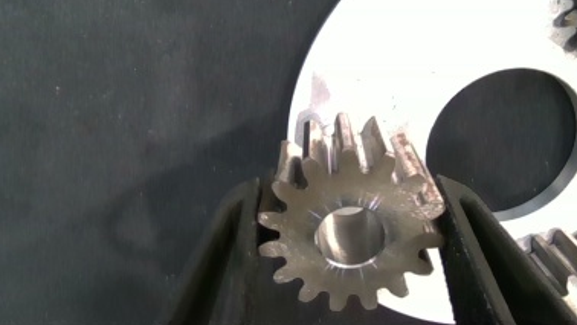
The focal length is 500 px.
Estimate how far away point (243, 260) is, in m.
0.093
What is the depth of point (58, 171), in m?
0.167
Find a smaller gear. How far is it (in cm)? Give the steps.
Location: (348, 241)
Edges: (272, 187), (438, 245)
Size in the image = sqrt((438 - 272)^2 + (245 - 187)^2) = 176 px
Real size: about 3.8 cm
Distance = focal length * real size / size in the image = 500 * 3.8 / 176 = 10.8 cm
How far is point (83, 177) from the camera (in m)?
0.168
